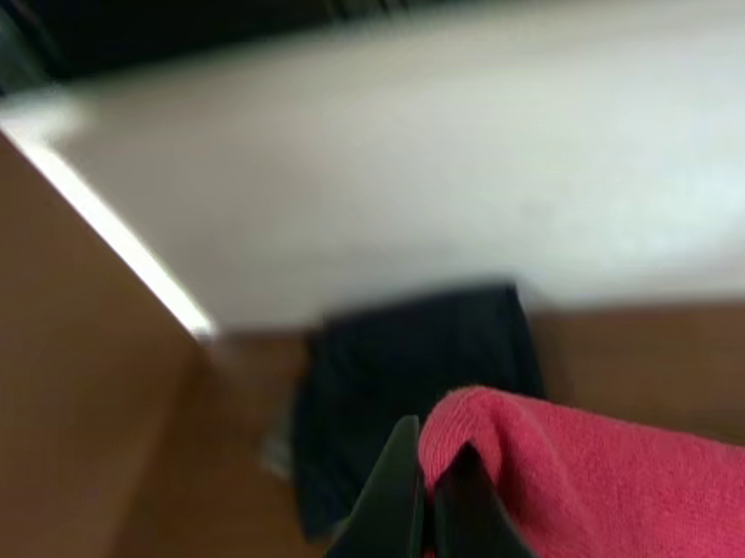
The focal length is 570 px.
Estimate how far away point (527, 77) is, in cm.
50.4
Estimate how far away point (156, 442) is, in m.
0.747
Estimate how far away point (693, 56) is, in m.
0.474
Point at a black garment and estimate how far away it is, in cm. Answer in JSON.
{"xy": [396, 354], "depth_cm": 67.0}
